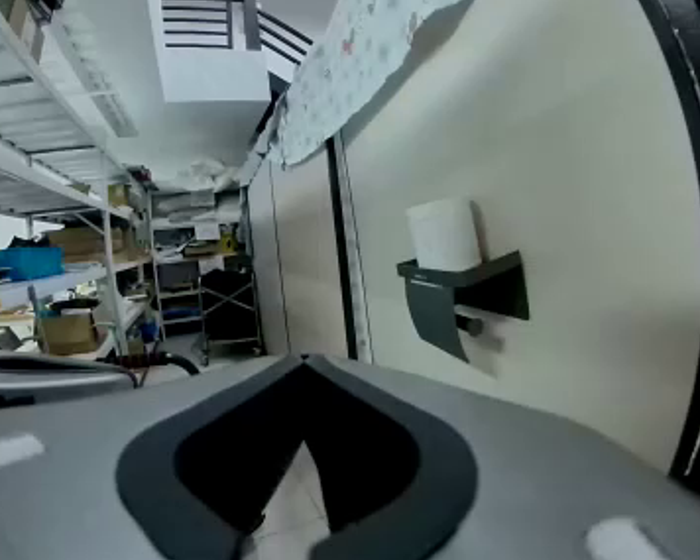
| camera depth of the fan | Fan not visible. |
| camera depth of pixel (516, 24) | 262 mm. |
